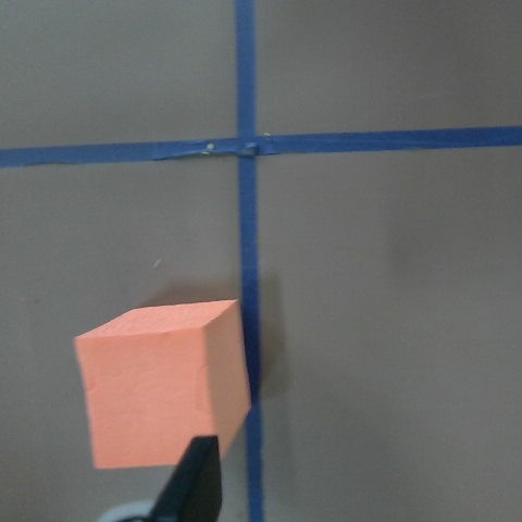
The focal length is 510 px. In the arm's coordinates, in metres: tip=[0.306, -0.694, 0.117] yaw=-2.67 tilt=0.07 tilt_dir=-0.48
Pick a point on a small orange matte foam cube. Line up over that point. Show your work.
Small orange matte foam cube: pixel (164, 374)
Spot straight below the gripper: (365, 358)
Offset right in the image ≈ -0.088 m
Offset up in the image ≈ 0.008 m, after correcting for the viewing angle (in raw pixels, the point is below the landing spot)
Image right, in the arm's axes = (cos(yaw), sin(yaw)) = (cos(-2.67), sin(-2.67)) = (-0.891, -0.454)
Image up, in the arm's axes = (-sin(yaw), cos(yaw)) = (0.454, -0.891)
Move = offset right × image right + offset up × image up = -0.088 × (-0.891, -0.454) + 0.008 × (0.454, -0.891) = (0.082, 0.033) m
Target = tip + move = (0.306, -0.694) + (0.082, 0.033) = (0.388, -0.661) m
Distance to move = √(0.082² + 0.033²) = 0.088 m
Lined up to begin with (within 0.02 m)? 0.088 ≥ 0.02, so no
